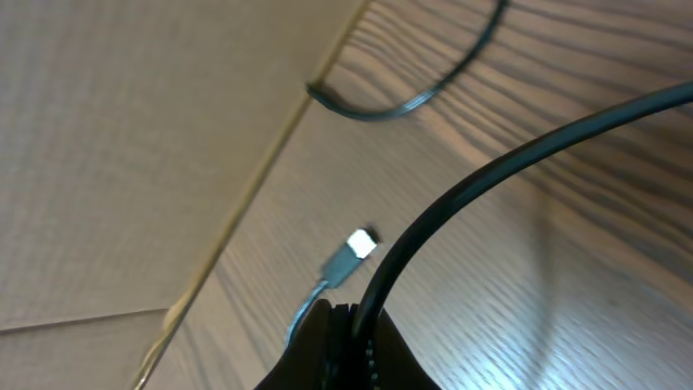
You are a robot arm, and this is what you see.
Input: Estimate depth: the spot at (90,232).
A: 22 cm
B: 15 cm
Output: A
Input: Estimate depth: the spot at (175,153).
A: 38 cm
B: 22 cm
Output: B
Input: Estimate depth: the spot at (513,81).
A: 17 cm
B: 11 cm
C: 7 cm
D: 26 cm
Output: A
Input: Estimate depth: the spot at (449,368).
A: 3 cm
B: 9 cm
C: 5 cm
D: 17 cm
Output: D
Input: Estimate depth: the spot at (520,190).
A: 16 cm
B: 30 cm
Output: A
